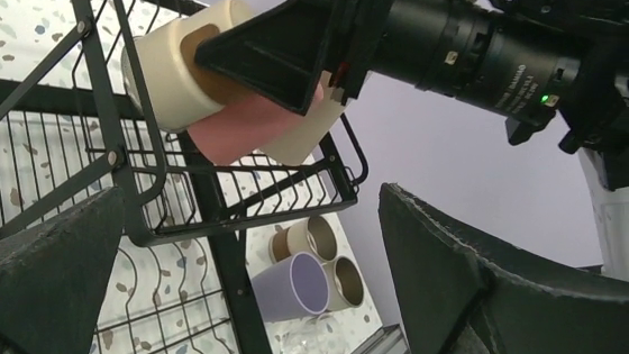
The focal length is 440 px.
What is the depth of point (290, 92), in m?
0.254
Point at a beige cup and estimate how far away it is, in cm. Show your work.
Location: (310, 236)
Edge pixels: (271, 239), (335, 238)
Size in the image = √((335 − 271)² + (239 − 238)²) = 64 px
Real size ≈ 10.3 cm
Depth = focal length × real size ÷ size in the image = 440 × 10.3 ÷ 64 = 70.8 cm
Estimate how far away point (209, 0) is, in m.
0.928
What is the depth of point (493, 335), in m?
0.074
